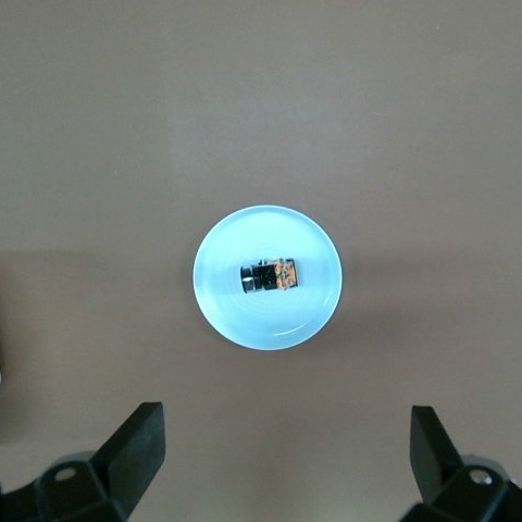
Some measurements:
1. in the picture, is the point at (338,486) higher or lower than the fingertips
lower
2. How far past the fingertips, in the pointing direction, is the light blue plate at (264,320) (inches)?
14.9
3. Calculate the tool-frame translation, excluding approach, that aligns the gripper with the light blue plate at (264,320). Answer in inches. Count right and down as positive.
(-2.2, 2.3)
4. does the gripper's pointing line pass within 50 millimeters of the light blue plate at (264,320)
no
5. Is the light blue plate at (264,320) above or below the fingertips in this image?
above
